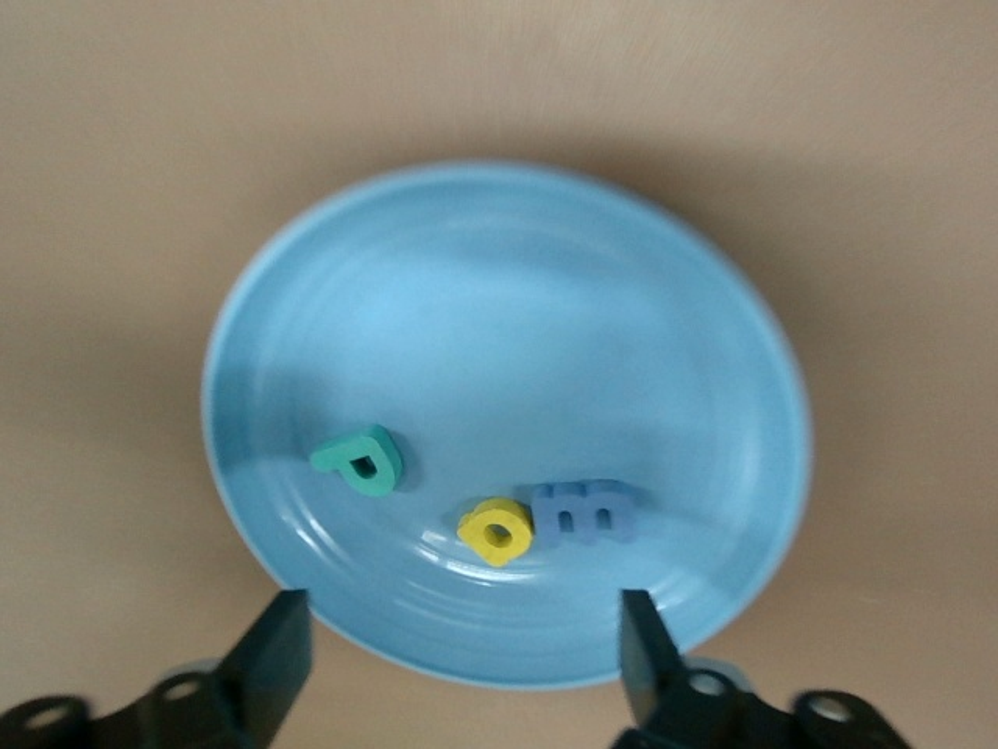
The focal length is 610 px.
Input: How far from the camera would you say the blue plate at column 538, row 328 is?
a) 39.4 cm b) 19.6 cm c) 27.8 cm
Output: b
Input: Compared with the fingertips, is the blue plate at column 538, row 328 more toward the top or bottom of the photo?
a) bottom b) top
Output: b
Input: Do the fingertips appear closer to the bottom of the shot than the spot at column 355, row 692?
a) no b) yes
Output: a
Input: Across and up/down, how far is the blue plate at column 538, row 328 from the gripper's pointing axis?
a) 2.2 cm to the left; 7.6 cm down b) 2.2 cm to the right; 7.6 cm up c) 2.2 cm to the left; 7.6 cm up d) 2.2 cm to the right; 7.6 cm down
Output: b
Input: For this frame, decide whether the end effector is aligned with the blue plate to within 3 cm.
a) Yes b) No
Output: b
